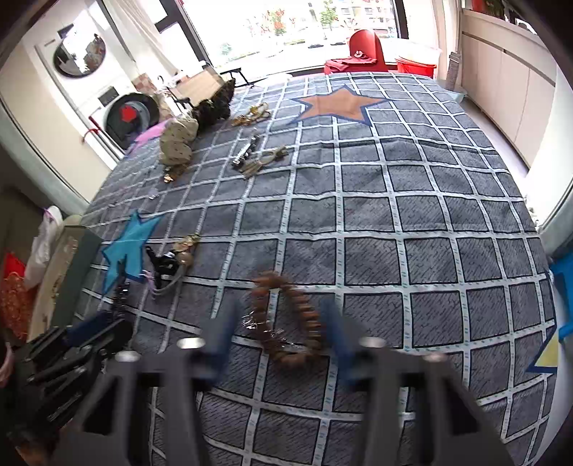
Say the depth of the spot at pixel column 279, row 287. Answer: I'd estimate 0.142 m.
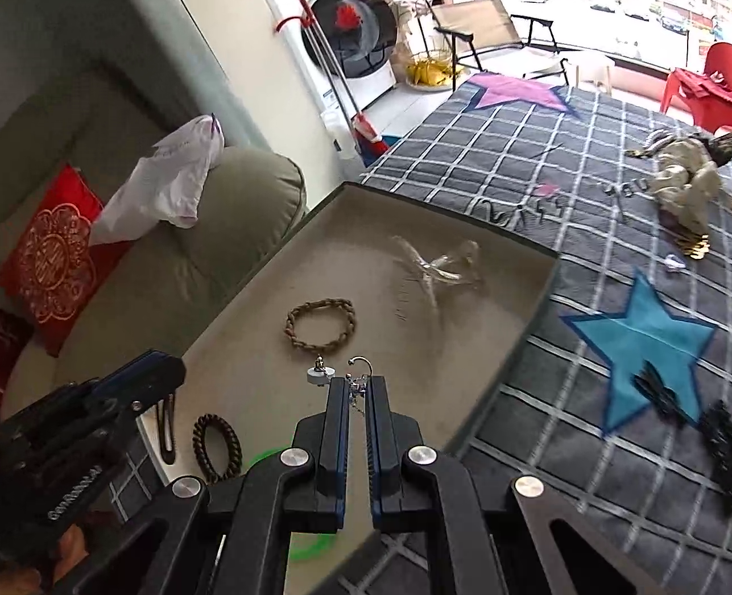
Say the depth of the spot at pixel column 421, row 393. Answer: I'd estimate 0.218 m.
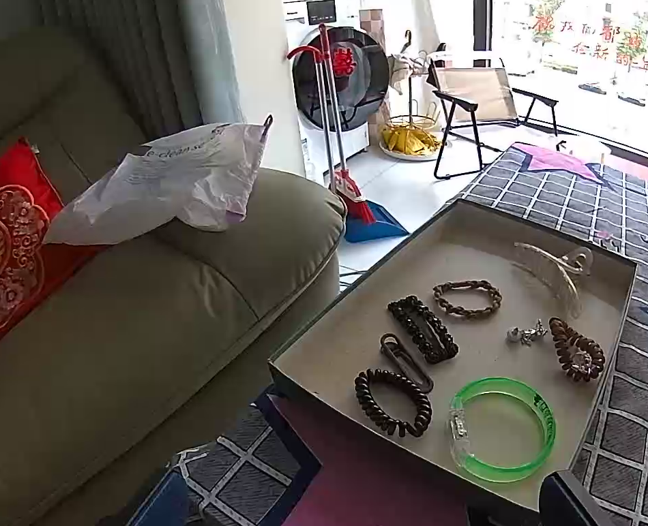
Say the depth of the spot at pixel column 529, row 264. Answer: I'd estimate 0.383 m.
